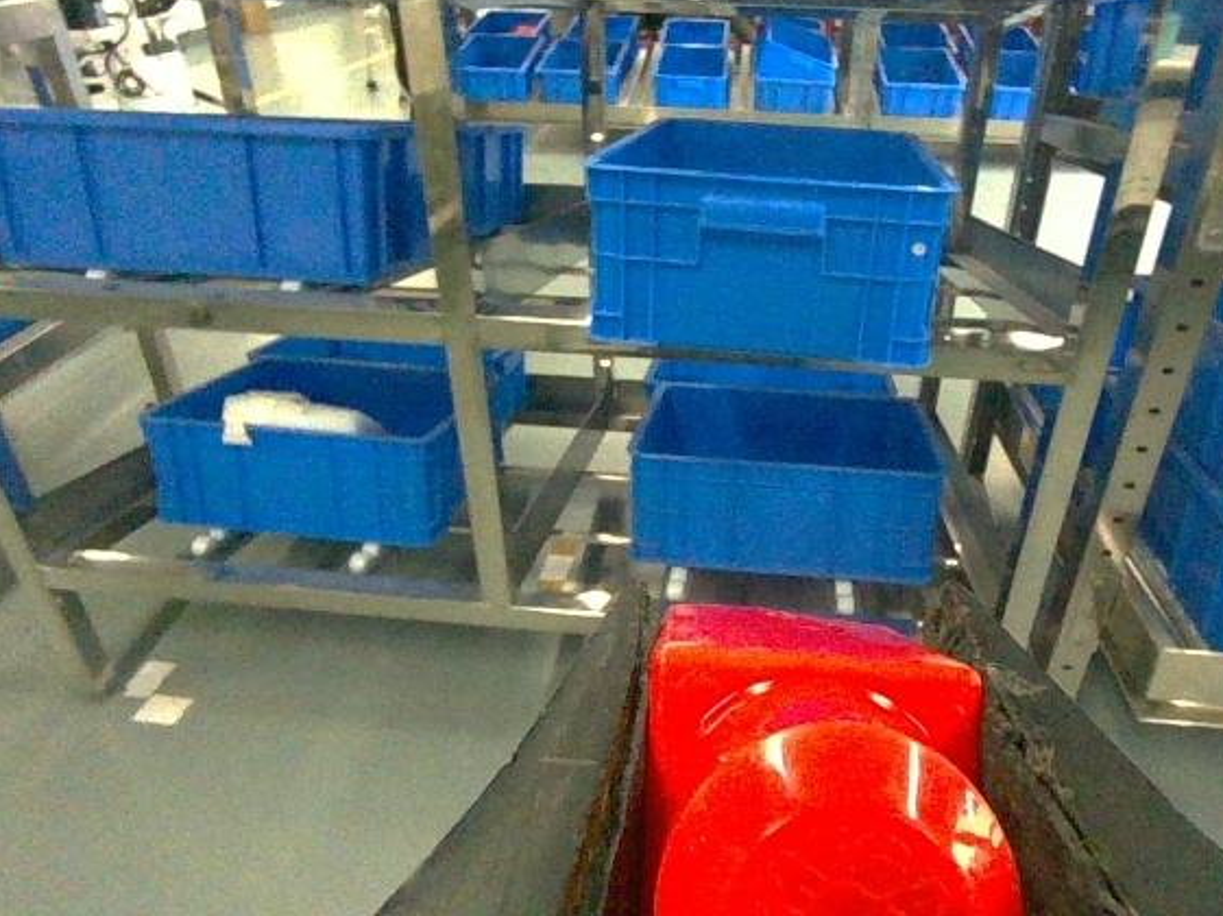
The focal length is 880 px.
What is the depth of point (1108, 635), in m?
1.085
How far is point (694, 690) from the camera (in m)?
0.080
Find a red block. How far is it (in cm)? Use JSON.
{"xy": [816, 794], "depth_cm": 6.4}
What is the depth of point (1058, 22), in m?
1.330
